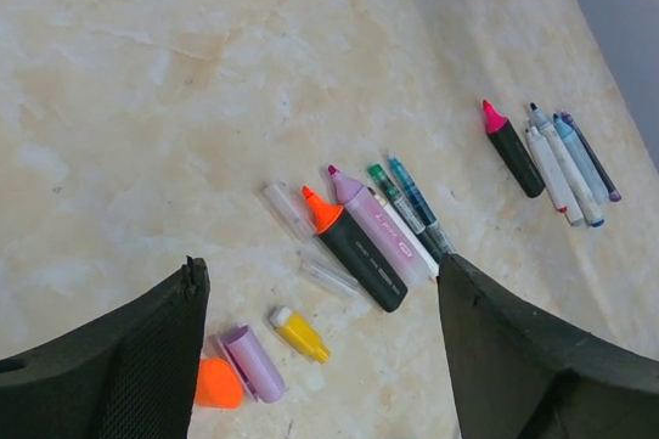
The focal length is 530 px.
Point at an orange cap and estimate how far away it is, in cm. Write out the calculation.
Location: (220, 390)
Edges: (217, 408), (223, 360)
Size in the image = √((223 − 217)² + (408 − 360)²) = 48 px
True size ≈ 2.3 cm
Distance from the camera = focal length × true size / size in the image = 530 × 2.3 / 48 = 25.4 cm
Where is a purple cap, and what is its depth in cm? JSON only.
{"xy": [241, 345], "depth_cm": 26.9}
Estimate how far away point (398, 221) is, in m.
0.369
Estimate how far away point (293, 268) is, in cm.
32.3
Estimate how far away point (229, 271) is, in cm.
29.8
